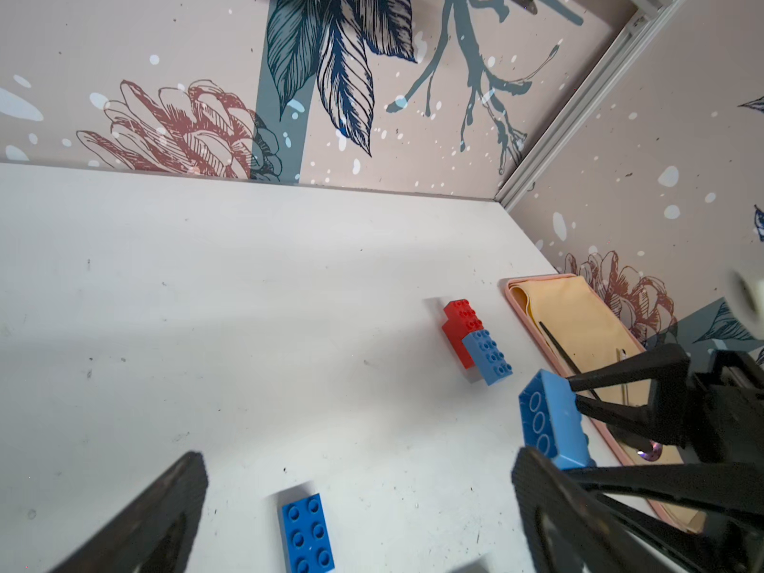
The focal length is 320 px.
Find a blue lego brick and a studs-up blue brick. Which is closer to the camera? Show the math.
Blue lego brick: at (480, 344), depth ≈ 41.7 cm
Studs-up blue brick: at (302, 514), depth ≈ 25.2 cm
Depths: 25.2 < 41.7
Answer: studs-up blue brick
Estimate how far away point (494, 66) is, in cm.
60.7
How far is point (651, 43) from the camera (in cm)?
60.3
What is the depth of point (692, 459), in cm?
19.9
